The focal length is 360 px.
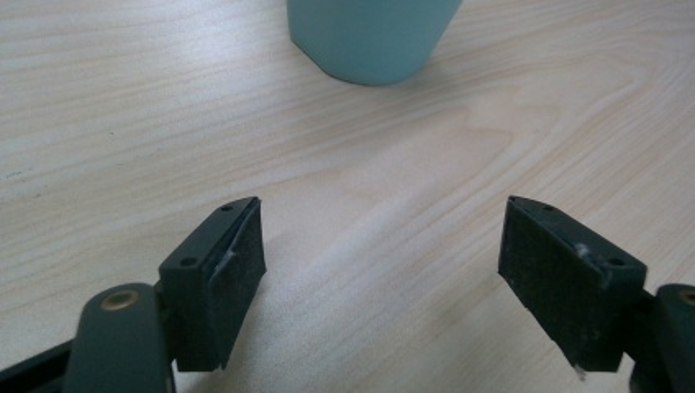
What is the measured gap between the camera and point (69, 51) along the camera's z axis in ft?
0.460

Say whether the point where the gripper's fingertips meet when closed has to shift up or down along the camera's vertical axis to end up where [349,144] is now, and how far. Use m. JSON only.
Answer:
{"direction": "up", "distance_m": 0.029}

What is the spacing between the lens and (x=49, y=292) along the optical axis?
0.097 m

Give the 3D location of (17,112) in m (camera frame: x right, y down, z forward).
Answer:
(-0.115, -0.029, 0.122)

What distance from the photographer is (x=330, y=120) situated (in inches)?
5.89

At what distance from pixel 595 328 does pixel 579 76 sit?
0.622 ft

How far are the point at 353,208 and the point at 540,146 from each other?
0.101 meters

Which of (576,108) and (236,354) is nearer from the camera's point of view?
(236,354)

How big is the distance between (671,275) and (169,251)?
0.190 metres

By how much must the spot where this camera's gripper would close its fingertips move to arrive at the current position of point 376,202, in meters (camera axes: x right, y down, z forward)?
(0.001, -0.005, 0.020)

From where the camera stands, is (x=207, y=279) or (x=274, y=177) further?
(x=274, y=177)

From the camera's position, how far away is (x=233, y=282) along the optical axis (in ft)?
0.247

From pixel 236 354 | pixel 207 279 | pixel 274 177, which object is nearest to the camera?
pixel 207 279

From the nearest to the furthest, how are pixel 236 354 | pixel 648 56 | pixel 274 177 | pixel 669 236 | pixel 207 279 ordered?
pixel 207 279
pixel 236 354
pixel 274 177
pixel 669 236
pixel 648 56

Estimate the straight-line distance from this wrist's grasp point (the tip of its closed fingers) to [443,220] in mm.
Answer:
35

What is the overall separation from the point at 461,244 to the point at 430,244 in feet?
0.041

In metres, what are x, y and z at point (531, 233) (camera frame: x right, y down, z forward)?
(0.044, 0.009, 0.084)

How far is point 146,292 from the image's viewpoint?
0.064m

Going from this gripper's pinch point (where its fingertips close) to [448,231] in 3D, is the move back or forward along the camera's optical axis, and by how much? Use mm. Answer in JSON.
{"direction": "forward", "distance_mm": 20}

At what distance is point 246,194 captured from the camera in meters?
0.124

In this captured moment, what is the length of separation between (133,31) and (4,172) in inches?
3.06

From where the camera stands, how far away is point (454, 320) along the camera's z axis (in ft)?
0.382

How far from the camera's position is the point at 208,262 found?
0.216 feet

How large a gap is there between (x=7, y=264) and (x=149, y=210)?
38 mm

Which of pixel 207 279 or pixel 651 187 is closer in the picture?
pixel 207 279

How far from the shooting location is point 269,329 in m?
0.104

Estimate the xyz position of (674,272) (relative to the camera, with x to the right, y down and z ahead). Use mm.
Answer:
(134, 31, 145)
